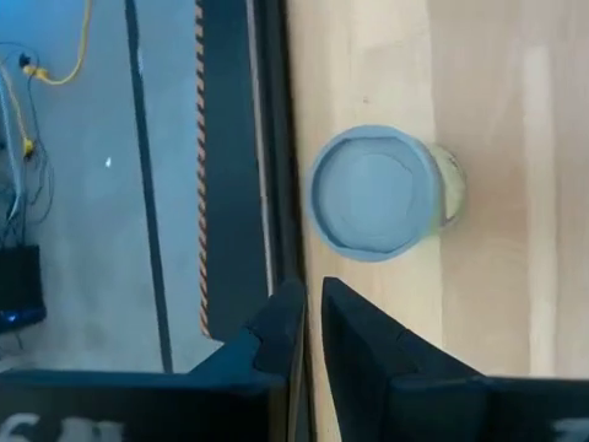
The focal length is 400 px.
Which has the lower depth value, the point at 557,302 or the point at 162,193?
Looking at the point at 557,302 and the point at 162,193, the camera sits closer to the point at 557,302.
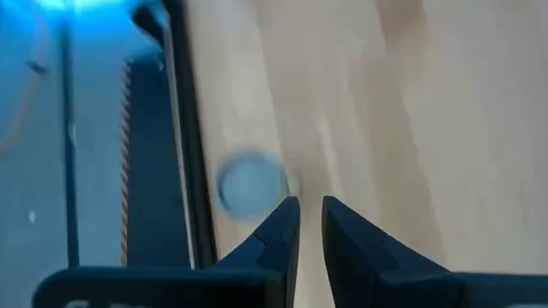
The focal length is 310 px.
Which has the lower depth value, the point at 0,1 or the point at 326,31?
Looking at the point at 0,1 and the point at 326,31, the camera sits closer to the point at 326,31.
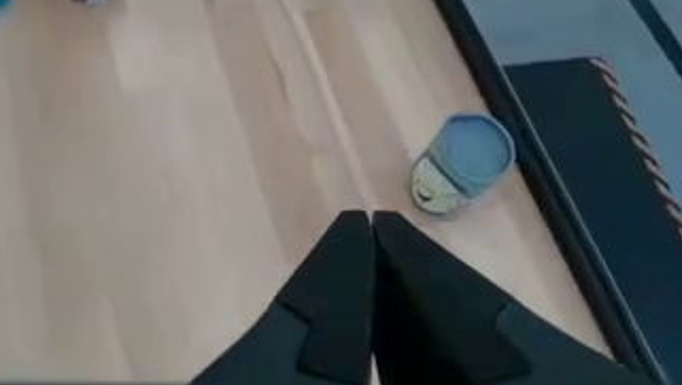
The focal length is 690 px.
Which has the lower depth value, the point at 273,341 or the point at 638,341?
Looking at the point at 273,341 and the point at 638,341, the camera sits closer to the point at 273,341.
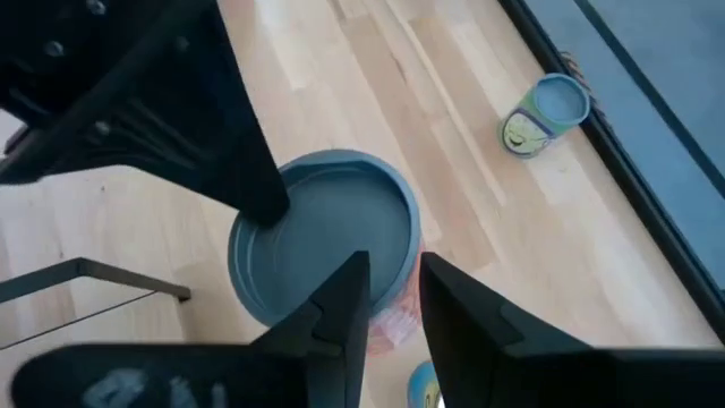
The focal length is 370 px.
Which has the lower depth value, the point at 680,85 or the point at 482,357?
Looking at the point at 680,85 and the point at 482,357, the camera sits closer to the point at 482,357.
